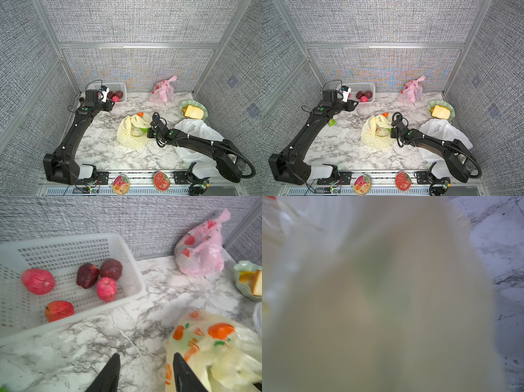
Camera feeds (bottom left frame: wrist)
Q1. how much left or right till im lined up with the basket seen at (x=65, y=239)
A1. Left: 0.244 m.

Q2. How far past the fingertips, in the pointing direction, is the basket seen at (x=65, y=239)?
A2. Roughly 0.314 m.

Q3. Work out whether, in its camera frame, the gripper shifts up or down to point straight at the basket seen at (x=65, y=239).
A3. Up.

